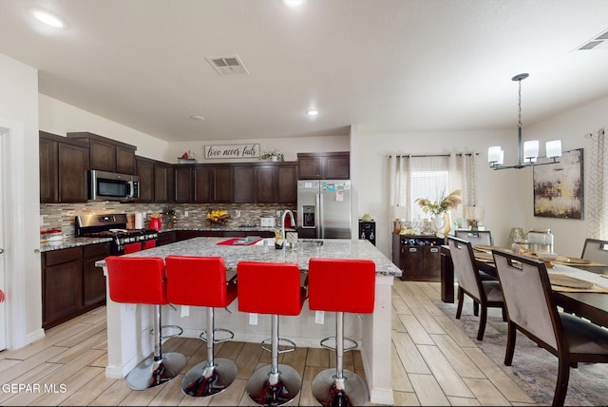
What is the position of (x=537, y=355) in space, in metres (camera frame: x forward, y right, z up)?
(2.22, 2.01, -1.30)

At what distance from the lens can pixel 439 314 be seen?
122 inches

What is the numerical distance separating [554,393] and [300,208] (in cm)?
345

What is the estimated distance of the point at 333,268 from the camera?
160 cm

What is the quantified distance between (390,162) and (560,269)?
3101mm

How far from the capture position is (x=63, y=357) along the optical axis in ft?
7.22

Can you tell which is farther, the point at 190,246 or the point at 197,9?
the point at 190,246

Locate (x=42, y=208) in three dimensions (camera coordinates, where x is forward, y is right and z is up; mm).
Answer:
(3094, -3134, -63)

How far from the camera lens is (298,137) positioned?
520cm

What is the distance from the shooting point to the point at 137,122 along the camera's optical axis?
4.17 metres

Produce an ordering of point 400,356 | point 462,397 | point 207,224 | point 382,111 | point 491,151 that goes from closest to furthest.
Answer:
point 462,397, point 400,356, point 491,151, point 382,111, point 207,224

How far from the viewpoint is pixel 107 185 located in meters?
3.50

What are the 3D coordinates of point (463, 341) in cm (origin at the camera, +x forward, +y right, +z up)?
(247, 152, -132)

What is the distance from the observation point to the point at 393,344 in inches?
95.3

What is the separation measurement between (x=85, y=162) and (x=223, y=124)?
1933mm

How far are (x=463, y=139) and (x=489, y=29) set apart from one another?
128 inches

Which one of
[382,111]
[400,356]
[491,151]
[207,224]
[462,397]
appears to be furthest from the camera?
[207,224]

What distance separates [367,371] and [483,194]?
4280 mm

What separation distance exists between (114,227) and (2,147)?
1946 mm

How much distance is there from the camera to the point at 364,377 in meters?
1.95

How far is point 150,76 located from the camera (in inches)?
105

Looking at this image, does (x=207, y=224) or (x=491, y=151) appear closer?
(x=491, y=151)

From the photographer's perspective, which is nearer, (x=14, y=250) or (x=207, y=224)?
(x=14, y=250)
